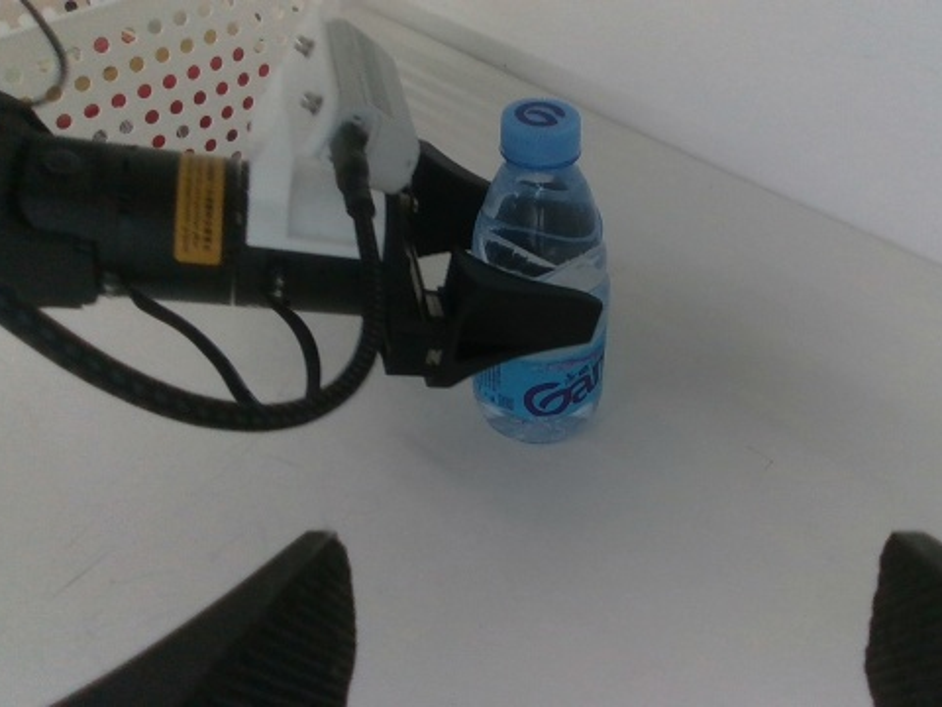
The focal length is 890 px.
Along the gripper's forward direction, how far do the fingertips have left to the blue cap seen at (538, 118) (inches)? About 9.9 in, forward only.
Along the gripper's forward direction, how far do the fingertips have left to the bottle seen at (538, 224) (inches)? About 9.9 in, forward only.
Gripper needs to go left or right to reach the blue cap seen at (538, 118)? Left!
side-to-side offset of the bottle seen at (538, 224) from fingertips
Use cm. Maybe 2.1 cm to the left.
